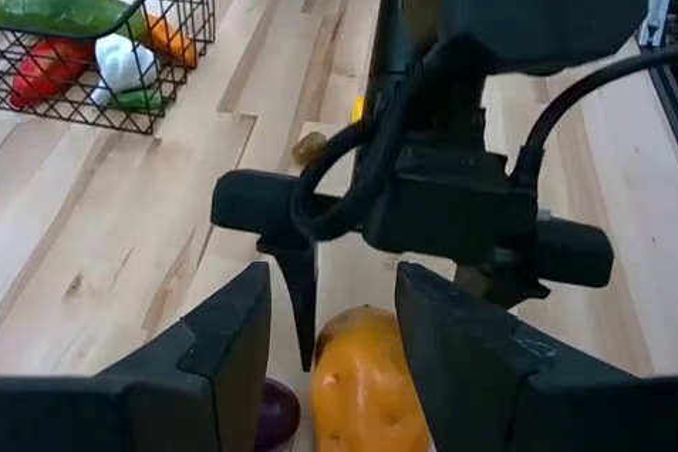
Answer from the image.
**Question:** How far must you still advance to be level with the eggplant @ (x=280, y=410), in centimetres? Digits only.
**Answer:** 9.3

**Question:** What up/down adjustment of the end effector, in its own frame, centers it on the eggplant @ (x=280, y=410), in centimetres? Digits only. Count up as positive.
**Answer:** -13.1

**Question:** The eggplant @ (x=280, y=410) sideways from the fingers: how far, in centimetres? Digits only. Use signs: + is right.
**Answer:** -1.7

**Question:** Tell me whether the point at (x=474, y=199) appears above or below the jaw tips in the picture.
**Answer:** above

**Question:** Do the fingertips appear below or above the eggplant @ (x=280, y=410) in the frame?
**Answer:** above

